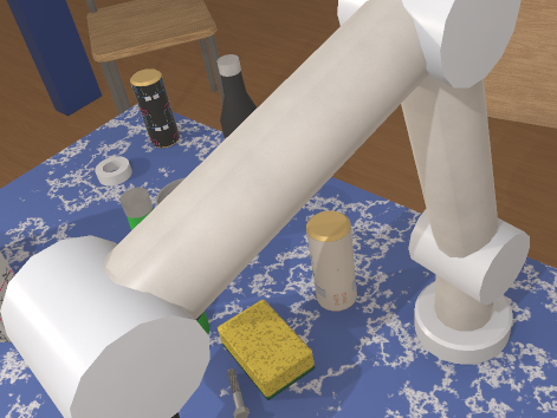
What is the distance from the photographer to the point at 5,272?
0.844 m

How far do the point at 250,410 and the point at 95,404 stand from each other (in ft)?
1.346

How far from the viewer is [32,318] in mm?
358

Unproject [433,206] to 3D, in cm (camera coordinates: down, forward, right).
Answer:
(-0.3, 58.5, 14.5)

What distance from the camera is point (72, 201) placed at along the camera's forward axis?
41.95 inches

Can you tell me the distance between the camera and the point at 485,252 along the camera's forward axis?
2.020 feet

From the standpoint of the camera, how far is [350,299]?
79.9cm

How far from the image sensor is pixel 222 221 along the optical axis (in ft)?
1.217

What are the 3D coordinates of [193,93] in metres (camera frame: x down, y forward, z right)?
(-0.511, 2.838, -0.376)

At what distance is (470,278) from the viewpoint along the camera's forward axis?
2.057 ft

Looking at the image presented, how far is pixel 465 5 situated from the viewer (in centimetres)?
39.3

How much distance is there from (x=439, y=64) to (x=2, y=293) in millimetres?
662

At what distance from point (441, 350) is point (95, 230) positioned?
567mm

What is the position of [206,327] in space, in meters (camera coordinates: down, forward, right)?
(0.151, 0.804, -0.091)

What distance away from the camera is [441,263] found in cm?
65.2

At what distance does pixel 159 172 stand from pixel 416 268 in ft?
1.588

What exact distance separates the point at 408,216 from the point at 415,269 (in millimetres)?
107
